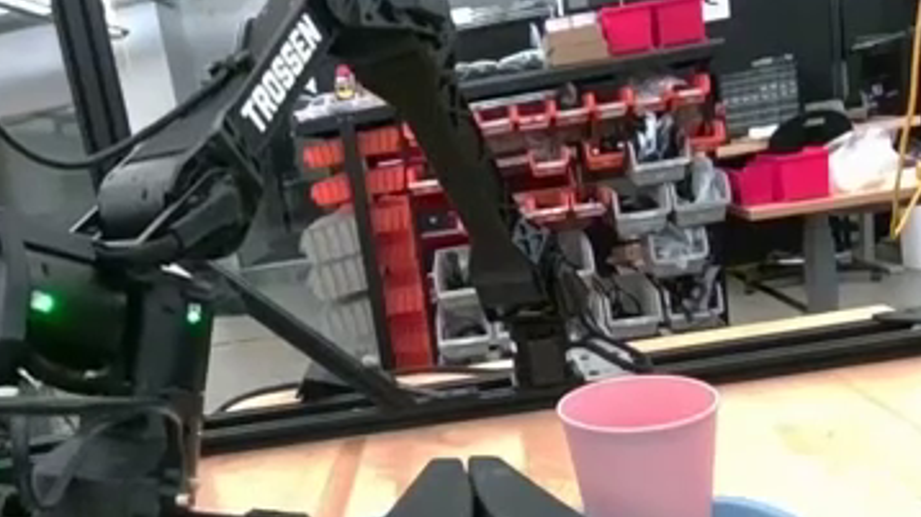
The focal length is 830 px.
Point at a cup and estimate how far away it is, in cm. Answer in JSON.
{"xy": [618, 435], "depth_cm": 40.3}
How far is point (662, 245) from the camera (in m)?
2.286
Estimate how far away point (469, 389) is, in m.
0.815
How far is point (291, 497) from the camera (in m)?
0.673
